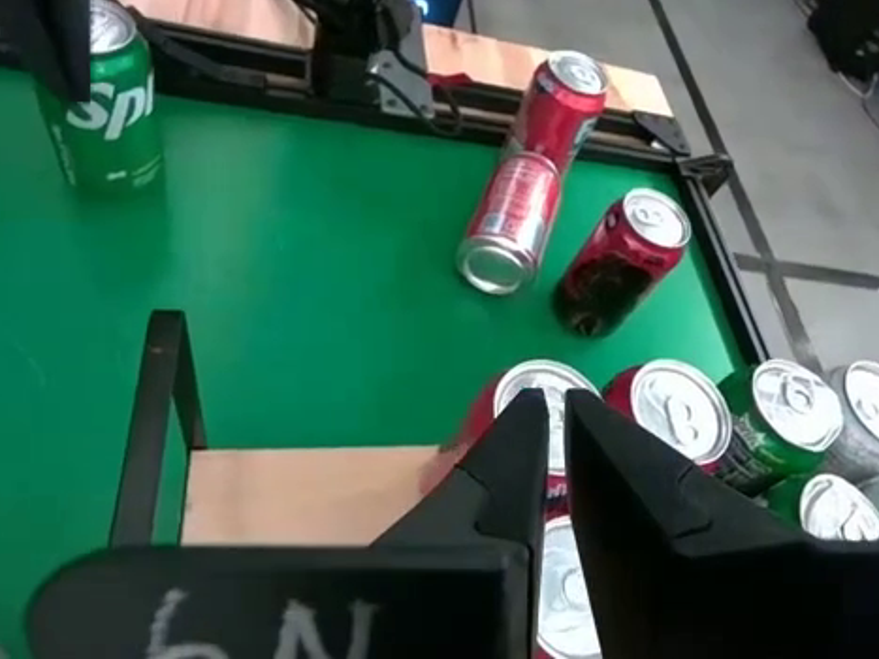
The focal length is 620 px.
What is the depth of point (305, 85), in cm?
54.4
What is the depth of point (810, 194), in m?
2.39
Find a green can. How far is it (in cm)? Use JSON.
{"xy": [104, 132], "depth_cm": 38.3}
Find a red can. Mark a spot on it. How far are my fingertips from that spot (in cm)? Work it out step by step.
Where the fingertips would meet: pixel (566, 422), depth: about 10.9 cm
Red can: pixel (631, 253), depth: about 43.1 cm
Ahead = object depth - fingertip depth = 43.1 - 10.9 = 32.2 cm
Right of the fingertips: about 7.7 cm
Down from the fingertips: about -6.4 cm
Straight-line distance = sqrt(ahead^2 + right^2 + down^2) = sqrt(32.2^2 + 7.7^2 + (-6.4)^2) = 33.7 cm
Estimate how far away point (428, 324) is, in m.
0.47
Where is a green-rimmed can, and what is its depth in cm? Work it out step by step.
Location: (782, 401)
Edge pixels: (777, 480), (783, 360)
Size in pixels = sqrt((783 - 777)^2 + (480 - 360)^2) = 120 px
True size: about 6.3 cm
Depth = focal length * true size / size in pixels = 620 * 6.3 / 120 = 32.5 cm
